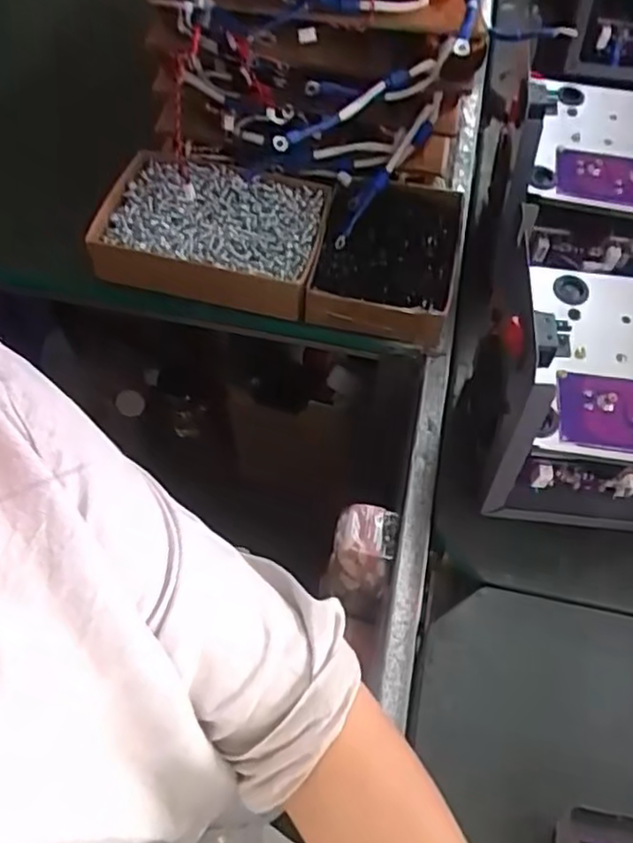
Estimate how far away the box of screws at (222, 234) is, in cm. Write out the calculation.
Endpoints: (98, 209), (314, 256)
Real size ~ 22.1 cm
Size in pixels = sqrt((314 - 98)**2 + (256 - 209)**2) = 221 px
Focal length ~ 680 px
Depth = focal length * real size / size in pixels = 680 * 22.1 / 221 = 68.0 cm
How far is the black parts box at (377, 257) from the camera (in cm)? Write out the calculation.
Endpoints: (405, 184), (369, 335)
Real size ~ 15.3 cm
Size in pixels = sqrt((405 - 369)**2 + (335 - 184)**2) = 155 px
Depth = focal length * real size / size in pixels = 680 * 15.3 / 155 = 67.1 cm
